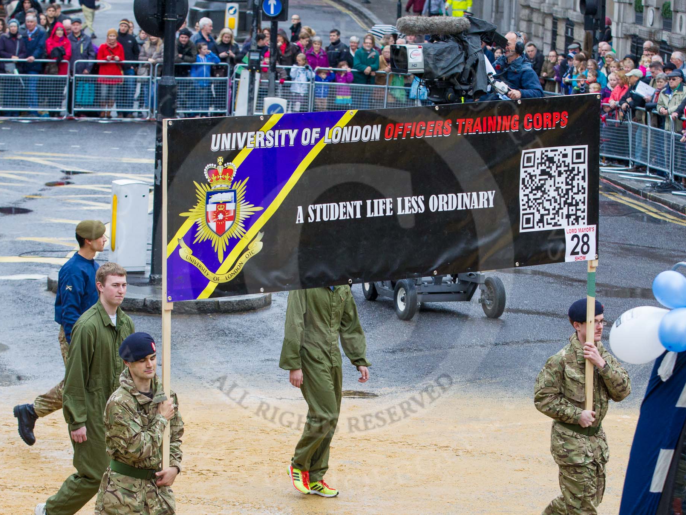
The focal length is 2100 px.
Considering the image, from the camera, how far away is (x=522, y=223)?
12645mm

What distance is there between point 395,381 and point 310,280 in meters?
7.20

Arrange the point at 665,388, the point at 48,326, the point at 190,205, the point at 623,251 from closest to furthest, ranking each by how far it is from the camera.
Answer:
the point at 665,388, the point at 190,205, the point at 48,326, the point at 623,251

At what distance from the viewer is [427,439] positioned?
16128mm

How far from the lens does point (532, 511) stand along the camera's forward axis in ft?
44.4

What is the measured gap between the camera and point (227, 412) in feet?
56.0

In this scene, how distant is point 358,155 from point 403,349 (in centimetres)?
932

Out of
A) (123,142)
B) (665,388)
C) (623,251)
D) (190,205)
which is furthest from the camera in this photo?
(123,142)

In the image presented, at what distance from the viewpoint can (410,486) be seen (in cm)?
1424

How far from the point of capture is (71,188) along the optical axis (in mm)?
34169

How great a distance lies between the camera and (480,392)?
60.8 ft

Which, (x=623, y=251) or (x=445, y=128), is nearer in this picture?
(x=445, y=128)

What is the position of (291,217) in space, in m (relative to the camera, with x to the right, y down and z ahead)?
(-0.28, -0.22, 11.62)

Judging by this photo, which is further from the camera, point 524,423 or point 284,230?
point 524,423

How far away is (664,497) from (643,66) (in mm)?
35713

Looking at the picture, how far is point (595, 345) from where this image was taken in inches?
479

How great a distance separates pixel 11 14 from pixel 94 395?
44.1 meters

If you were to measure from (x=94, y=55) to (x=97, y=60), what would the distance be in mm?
537

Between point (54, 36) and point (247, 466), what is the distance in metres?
33.0

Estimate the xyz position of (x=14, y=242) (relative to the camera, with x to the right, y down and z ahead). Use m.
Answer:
(-4.35, -0.20, 27.83)

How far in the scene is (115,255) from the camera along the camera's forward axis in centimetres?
2400

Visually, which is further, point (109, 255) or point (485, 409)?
point (109, 255)

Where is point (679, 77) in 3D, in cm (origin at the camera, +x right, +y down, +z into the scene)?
(592, -316, 3693)
